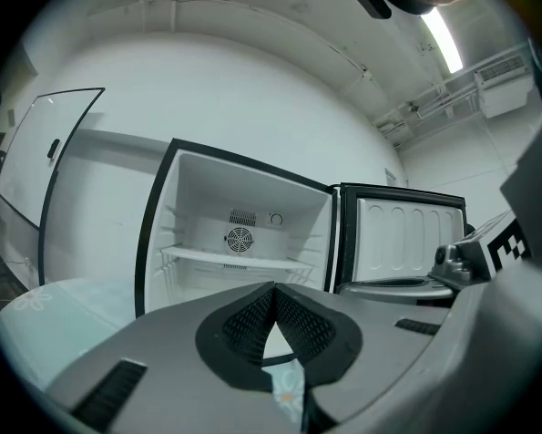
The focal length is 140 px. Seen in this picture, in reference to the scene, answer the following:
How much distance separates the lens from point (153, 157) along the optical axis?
2.083ft

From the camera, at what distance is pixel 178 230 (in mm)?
320

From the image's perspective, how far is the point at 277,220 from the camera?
50.0cm

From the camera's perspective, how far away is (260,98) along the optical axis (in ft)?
2.772

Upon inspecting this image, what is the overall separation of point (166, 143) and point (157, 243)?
696mm

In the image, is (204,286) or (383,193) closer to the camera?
(383,193)

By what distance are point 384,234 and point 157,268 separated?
0.478 metres

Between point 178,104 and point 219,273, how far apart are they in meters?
0.999

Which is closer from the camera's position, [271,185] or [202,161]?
[202,161]

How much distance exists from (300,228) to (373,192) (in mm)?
234

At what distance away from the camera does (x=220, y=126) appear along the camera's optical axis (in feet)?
2.305

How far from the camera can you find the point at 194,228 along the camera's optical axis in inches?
15.72

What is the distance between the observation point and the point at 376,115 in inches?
64.52

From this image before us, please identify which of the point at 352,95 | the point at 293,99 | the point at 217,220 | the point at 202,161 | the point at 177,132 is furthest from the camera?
the point at 352,95

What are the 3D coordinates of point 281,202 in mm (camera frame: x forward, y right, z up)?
(419, 31, 43)

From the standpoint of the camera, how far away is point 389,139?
6.490 feet

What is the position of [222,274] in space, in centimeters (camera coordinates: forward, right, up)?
(41.6, -15.6, -18.7)

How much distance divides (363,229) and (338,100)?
2032 mm

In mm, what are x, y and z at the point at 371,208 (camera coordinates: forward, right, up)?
(274, 232, 19)

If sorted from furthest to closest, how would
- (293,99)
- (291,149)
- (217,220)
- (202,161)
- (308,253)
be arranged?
(293,99) → (291,149) → (217,220) → (308,253) → (202,161)

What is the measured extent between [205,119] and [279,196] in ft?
2.394

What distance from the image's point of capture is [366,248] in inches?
10.27

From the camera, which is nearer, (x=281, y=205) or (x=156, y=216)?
(x=156, y=216)
